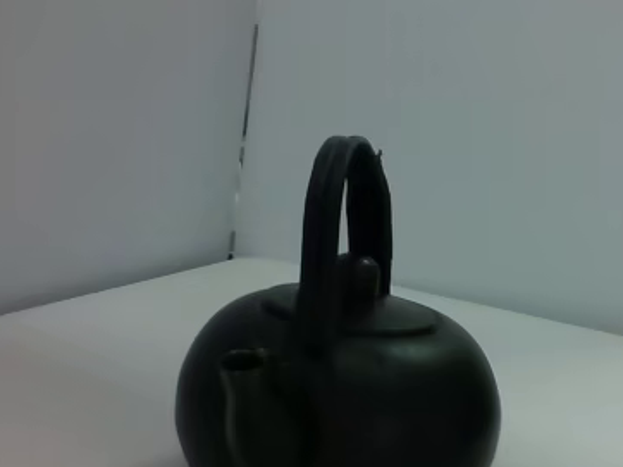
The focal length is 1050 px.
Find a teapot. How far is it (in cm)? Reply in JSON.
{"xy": [336, 414], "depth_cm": 37.6}
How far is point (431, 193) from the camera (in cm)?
87.0
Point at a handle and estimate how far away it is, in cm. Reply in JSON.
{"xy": [348, 159], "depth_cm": 40.0}
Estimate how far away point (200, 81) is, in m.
0.830
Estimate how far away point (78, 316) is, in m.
0.689
